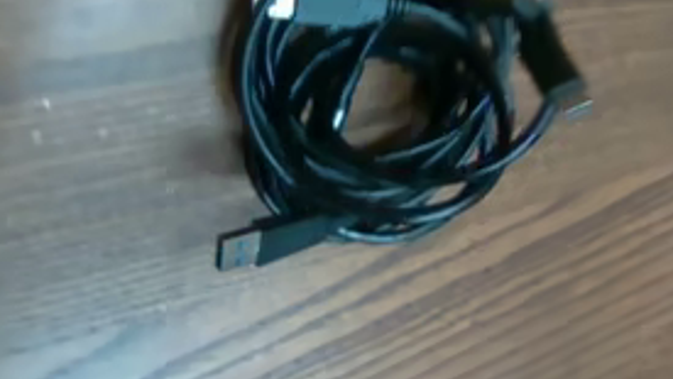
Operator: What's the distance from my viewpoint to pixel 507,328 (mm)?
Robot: Its depth is about 337 millimetres.
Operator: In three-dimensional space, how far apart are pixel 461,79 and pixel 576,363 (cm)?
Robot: approx 16.0 centimetres
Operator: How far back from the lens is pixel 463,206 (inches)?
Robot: Around 10.6 inches.
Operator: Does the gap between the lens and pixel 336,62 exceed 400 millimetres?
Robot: No
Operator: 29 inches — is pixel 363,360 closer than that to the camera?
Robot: Yes
